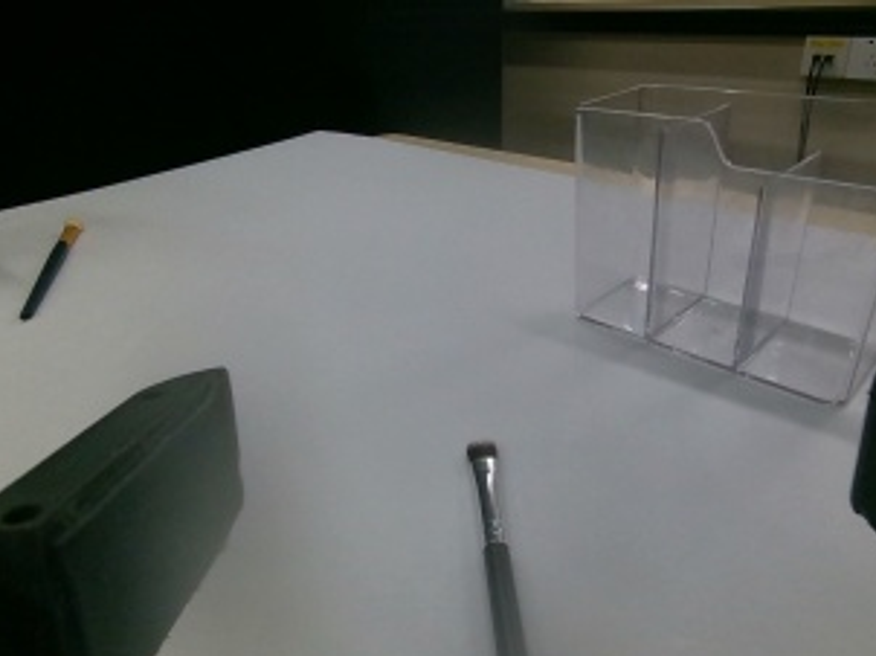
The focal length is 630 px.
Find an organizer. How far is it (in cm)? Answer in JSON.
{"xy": [755, 193], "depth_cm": 22.3}
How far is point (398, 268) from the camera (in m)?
0.380
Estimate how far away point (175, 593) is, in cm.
7.4
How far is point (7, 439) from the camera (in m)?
0.253
